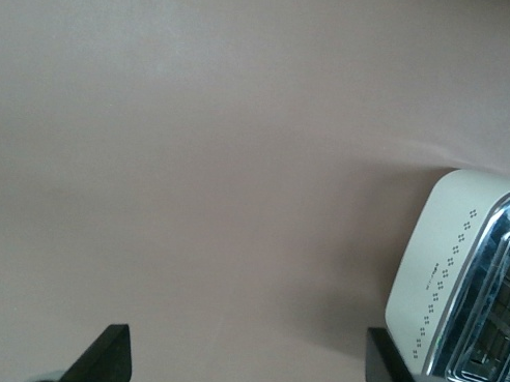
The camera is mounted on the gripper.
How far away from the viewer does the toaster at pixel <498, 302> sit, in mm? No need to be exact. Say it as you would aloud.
Three hundred ninety millimetres
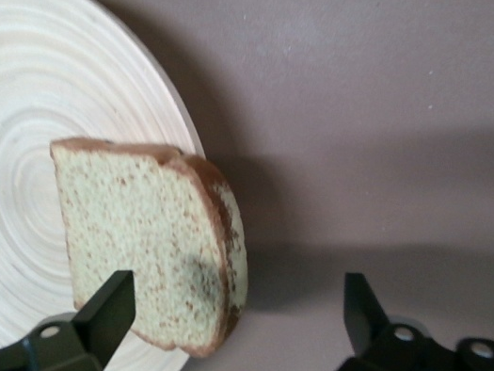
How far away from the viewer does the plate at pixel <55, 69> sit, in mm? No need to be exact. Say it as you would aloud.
Two hundred thirty-two millimetres
